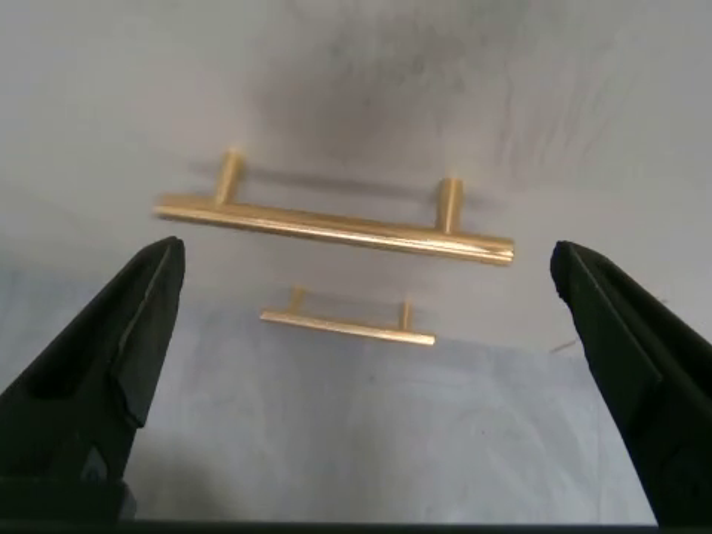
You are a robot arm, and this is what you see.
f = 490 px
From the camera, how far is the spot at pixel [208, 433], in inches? about 21.6 inches
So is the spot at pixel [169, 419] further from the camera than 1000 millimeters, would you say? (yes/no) no
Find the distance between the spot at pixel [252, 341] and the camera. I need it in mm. about 578 millimeters
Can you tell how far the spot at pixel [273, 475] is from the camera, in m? about 0.531 meters
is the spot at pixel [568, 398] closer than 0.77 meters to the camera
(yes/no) yes
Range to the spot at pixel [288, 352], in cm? about 57.2 centimeters
